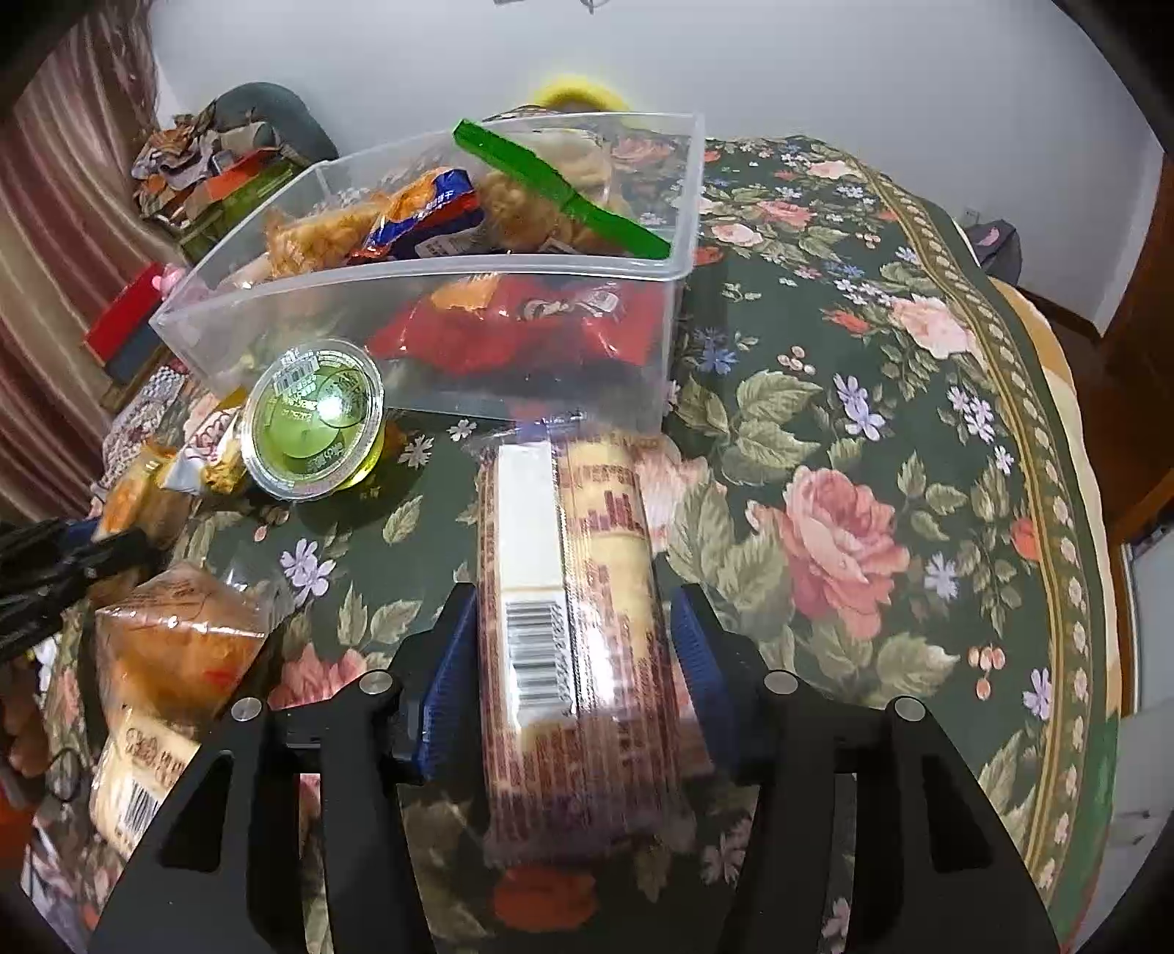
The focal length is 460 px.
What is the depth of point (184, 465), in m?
0.147
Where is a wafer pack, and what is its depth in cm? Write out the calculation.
Location: (580, 625)
Edge pixels: (478, 647), (662, 641)
Size in pixels = sqrt((662 - 478)^2 + (647 - 641)^2) = 184 px
Real size ≈ 4.2 cm
Distance from the camera = focal length * real size / size in pixels = 460 * 4.2 / 184 = 10.5 cm
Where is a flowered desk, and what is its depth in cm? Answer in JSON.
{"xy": [844, 470], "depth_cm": 13.6}
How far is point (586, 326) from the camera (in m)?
0.112
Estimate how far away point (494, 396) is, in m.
0.152
